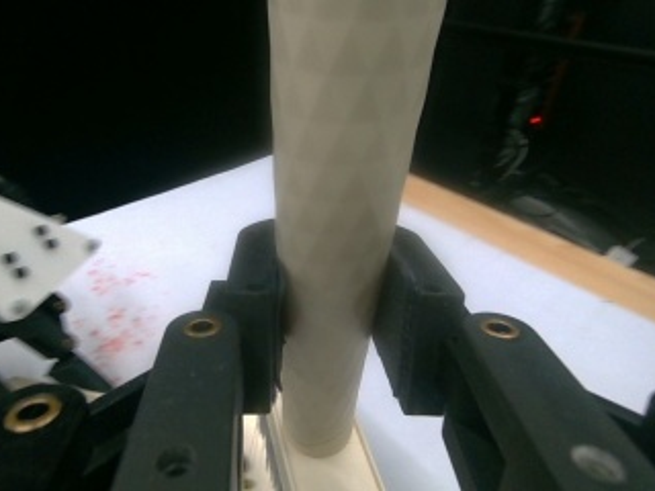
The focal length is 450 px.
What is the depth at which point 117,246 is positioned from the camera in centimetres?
40.0

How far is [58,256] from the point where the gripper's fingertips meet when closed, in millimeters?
135

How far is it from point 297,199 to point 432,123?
4.975ft

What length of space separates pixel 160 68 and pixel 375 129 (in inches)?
38.15

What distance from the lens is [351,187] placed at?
72 mm

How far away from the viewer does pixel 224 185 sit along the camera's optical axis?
51.1 cm

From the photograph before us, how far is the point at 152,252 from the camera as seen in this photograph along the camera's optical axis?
396mm

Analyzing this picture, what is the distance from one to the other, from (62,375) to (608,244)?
6.093 ft

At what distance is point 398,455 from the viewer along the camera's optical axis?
0.839 ft

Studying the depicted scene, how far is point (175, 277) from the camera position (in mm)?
369

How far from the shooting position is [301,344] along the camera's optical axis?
3.80 inches

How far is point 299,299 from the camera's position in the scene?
8.9cm

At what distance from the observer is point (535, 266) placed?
0.414 meters

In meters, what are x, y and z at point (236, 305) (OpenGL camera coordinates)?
(-0.016, -0.010, -0.076)

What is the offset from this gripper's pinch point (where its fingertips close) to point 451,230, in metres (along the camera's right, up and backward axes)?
(0.124, 0.022, -0.345)

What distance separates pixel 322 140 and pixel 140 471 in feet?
0.161

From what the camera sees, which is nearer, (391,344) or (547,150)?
(391,344)

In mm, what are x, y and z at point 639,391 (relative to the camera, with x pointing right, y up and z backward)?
(202, -95, -307)

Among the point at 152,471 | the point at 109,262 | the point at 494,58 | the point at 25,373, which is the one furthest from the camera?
the point at 494,58

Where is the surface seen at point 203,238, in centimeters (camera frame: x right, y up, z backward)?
(-11.9, 0.7, -42.0)

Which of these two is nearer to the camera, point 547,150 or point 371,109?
point 371,109

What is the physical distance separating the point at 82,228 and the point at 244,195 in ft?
0.558

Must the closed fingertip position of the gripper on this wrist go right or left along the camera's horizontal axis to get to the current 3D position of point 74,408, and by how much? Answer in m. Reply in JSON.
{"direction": "left", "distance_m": 0.032}

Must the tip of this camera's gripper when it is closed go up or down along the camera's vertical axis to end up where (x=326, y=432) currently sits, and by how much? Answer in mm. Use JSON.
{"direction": "down", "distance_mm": 49}

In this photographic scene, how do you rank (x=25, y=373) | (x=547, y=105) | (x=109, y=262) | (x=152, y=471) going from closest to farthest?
(x=152, y=471) < (x=25, y=373) < (x=109, y=262) < (x=547, y=105)

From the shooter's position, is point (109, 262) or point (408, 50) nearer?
point (408, 50)

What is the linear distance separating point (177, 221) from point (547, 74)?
1.798 m
